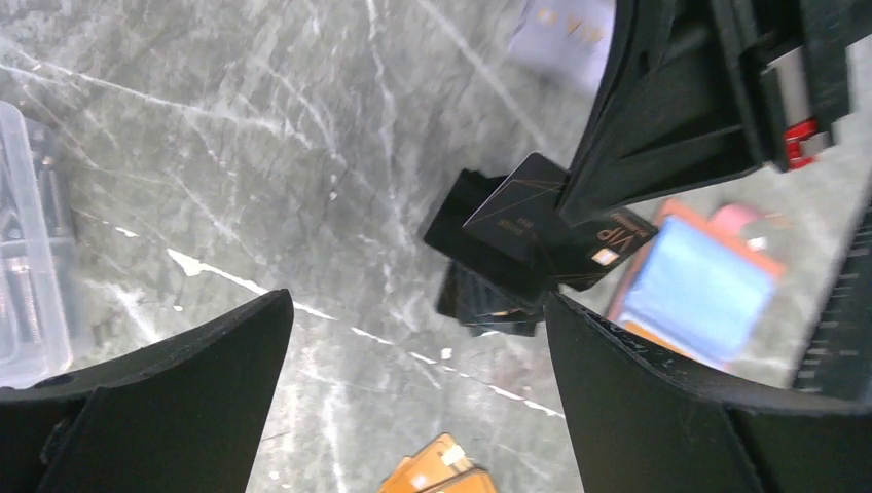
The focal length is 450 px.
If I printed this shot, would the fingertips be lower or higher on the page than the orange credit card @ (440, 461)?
higher
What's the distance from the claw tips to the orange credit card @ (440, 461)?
18.2 centimetres
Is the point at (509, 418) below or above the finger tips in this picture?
below
